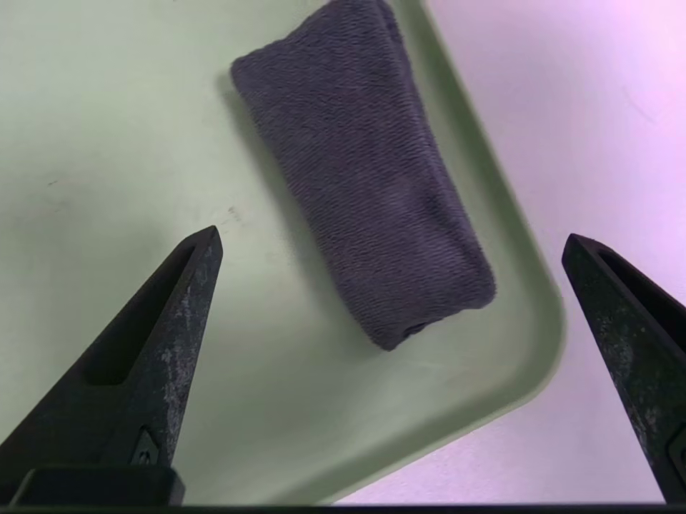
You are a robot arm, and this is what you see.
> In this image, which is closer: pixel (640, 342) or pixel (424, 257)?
pixel (640, 342)
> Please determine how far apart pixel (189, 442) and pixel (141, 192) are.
9.8 centimetres
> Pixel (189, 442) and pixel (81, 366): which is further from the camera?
pixel (189, 442)
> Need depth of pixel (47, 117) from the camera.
18.2 centimetres
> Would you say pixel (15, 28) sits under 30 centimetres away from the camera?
yes
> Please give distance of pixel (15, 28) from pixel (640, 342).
23.9 centimetres
